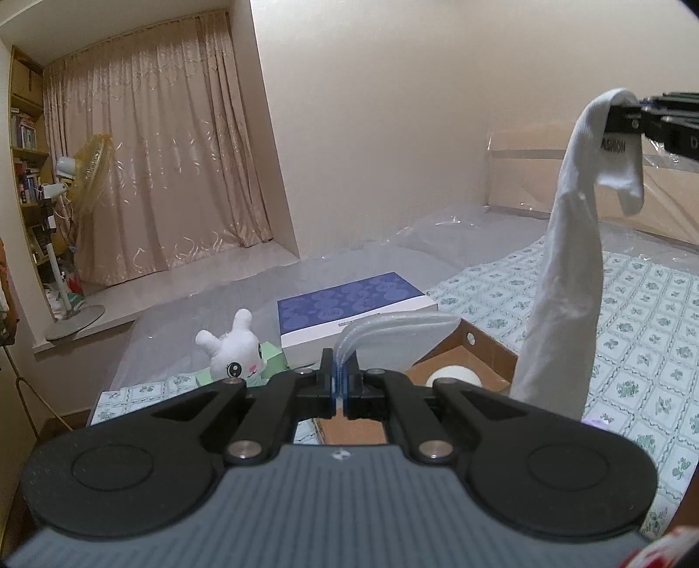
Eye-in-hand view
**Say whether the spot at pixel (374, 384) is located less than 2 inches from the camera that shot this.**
No

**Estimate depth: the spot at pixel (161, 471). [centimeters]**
4.6 centimeters

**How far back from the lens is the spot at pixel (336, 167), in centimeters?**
146.5 centimeters

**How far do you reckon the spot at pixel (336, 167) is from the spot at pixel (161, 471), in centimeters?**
152.0 centimeters

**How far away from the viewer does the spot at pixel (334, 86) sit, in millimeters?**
1364 millimeters

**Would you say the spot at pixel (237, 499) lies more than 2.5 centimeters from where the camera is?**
Yes

